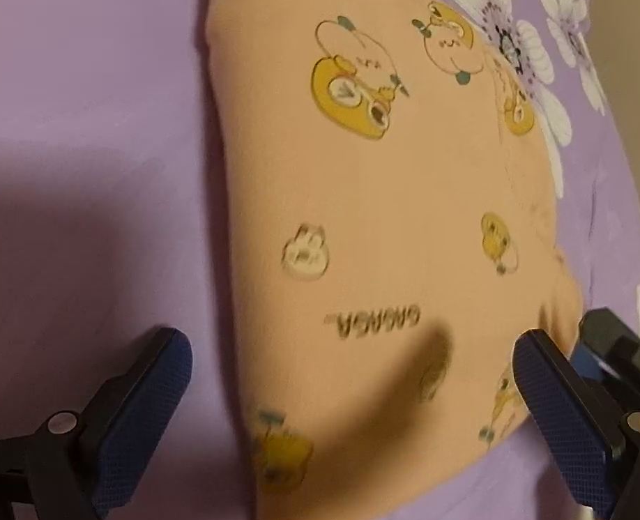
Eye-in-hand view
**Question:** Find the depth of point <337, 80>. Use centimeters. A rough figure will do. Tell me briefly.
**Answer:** From where the picture was taken, point <337, 80> is about 12 centimeters away.

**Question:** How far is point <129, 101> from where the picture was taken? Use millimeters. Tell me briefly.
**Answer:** Relative to the camera, point <129, 101> sits at a depth of 113 millimeters.

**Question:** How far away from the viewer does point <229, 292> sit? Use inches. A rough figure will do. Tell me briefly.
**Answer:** Point <229, 292> is at a depth of 5 inches.

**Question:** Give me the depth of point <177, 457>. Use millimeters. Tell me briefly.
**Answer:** From the lens, point <177, 457> is about 104 millimeters away.

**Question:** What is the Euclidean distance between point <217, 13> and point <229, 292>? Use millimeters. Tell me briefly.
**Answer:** In the real scene, point <217, 13> and point <229, 292> are separated by 91 millimeters, point to point.

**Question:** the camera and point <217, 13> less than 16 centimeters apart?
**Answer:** yes

